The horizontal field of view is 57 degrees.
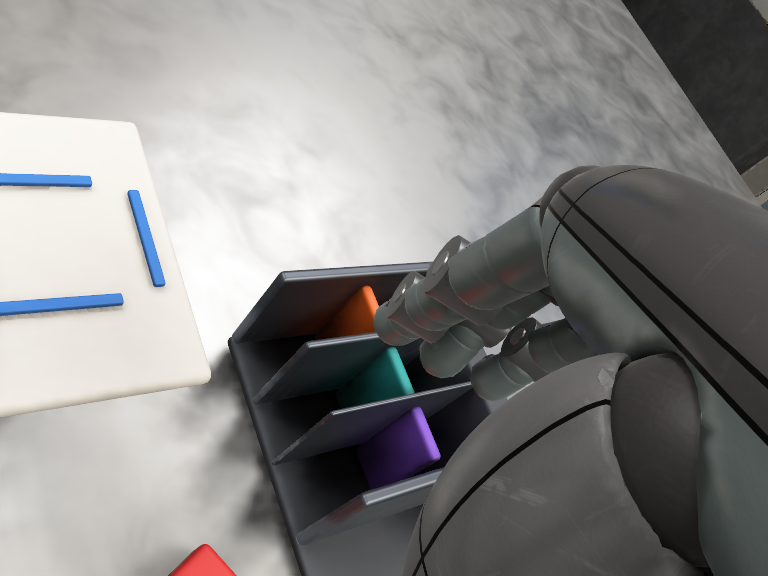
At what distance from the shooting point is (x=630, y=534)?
0.081m

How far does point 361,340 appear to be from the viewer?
0.411m

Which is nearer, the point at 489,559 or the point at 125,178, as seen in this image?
the point at 489,559

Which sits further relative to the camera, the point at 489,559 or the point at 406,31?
the point at 406,31

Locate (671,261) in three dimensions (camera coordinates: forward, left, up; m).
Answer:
(0.096, -0.039, 0.004)

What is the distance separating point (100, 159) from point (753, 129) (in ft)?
7.494

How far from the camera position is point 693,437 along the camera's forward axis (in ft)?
0.261

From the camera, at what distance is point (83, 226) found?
299 mm

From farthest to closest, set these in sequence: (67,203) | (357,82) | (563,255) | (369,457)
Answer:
(357,82), (369,457), (67,203), (563,255)

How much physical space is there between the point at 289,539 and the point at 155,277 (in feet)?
0.664

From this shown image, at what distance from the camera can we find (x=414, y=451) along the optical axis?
0.417m

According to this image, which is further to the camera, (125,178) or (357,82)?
(357,82)

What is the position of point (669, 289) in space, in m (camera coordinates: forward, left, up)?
(0.092, -0.037, 0.000)

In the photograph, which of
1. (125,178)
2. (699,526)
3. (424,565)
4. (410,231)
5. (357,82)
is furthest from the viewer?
(357,82)

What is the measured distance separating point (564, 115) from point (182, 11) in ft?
1.630

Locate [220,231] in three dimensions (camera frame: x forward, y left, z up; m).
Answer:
(0.517, 0.120, 0.041)

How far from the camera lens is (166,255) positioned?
12.31 inches

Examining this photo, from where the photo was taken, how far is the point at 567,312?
0.401 feet

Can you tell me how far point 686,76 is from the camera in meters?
2.325

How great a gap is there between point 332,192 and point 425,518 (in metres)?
0.515

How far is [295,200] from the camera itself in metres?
0.574

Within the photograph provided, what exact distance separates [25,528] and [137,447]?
0.229ft

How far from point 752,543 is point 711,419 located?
14 millimetres
